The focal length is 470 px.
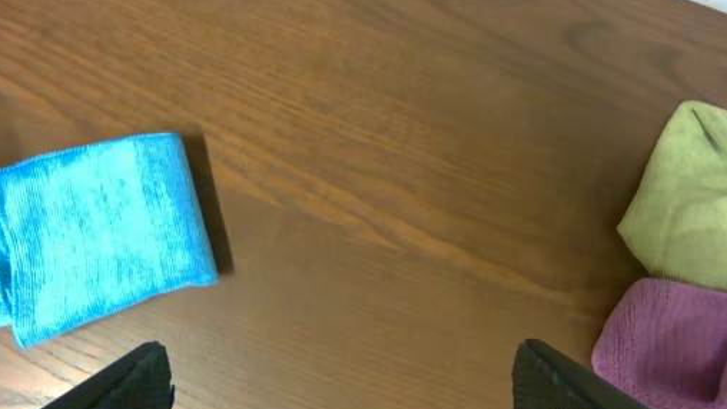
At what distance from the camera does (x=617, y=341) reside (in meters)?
0.364

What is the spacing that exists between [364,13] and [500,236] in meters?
0.235

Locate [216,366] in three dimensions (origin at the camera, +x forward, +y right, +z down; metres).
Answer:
(0.336, -0.109, 0.120)

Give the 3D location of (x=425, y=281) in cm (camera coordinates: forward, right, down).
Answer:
(37.5, 4.9, 6.1)

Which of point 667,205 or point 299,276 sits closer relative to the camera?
point 299,276

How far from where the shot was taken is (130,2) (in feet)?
1.308

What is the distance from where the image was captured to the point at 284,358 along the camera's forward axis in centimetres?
34.5

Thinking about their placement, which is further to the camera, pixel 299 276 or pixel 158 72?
pixel 158 72

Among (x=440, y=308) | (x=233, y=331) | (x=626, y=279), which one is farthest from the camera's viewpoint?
(x=626, y=279)

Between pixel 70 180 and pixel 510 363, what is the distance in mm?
352

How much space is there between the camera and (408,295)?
14.56 inches

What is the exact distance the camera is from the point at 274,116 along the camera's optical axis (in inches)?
15.41

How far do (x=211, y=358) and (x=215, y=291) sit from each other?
4.9 centimetres

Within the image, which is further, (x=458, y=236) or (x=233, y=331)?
(x=458, y=236)

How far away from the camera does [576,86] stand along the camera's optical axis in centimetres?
44.0

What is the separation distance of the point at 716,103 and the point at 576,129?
0.485 feet

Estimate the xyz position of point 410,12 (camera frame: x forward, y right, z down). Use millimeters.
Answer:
(436, 43, -180)

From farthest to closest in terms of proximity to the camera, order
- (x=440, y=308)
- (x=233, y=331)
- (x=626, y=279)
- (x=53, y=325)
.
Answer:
1. (x=626, y=279)
2. (x=440, y=308)
3. (x=233, y=331)
4. (x=53, y=325)

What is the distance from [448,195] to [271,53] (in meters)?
0.198

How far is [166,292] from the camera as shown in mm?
343

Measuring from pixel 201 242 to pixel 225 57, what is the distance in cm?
17.1

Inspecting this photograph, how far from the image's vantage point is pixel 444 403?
0.353m

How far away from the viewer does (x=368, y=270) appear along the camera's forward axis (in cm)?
37.0
